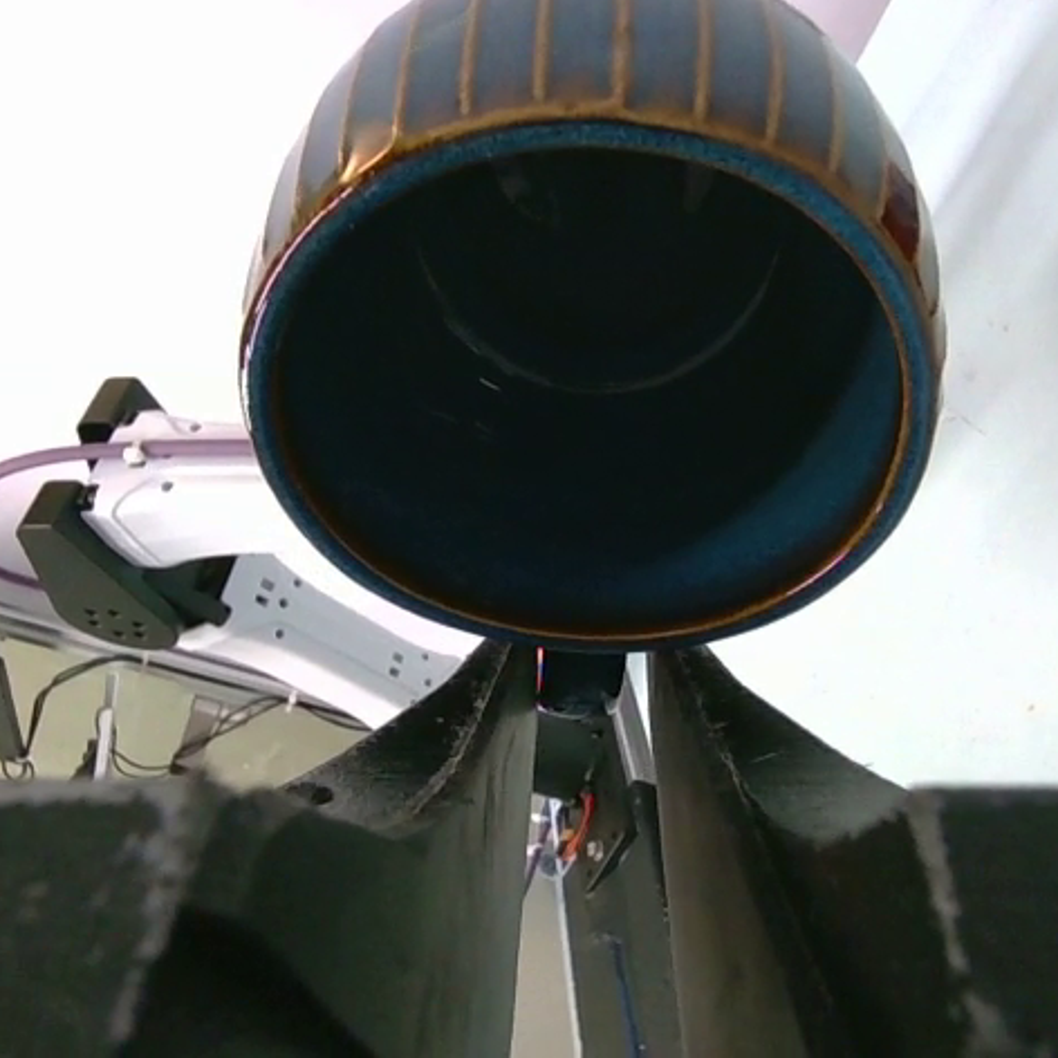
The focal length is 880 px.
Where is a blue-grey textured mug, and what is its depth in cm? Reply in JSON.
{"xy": [592, 341], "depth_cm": 15.1}
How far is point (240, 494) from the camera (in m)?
0.390
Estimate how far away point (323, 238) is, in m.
0.091
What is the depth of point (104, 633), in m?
0.466
